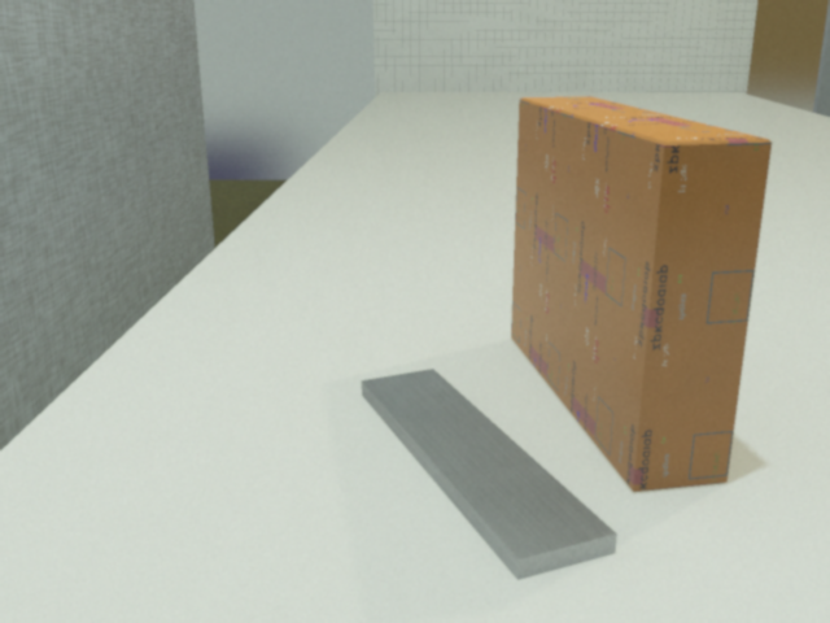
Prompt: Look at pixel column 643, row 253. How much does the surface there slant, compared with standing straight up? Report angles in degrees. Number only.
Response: 0

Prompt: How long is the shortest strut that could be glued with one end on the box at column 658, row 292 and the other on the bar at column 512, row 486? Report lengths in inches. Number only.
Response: 0.9

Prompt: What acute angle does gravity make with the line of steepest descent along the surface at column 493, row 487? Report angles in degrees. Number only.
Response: 90

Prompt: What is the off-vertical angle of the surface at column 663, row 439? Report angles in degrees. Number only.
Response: 0

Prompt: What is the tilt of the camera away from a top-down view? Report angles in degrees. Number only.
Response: 71

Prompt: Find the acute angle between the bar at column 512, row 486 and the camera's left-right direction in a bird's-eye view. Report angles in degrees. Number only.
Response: 68

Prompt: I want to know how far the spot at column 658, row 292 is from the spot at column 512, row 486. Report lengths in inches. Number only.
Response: 2.8

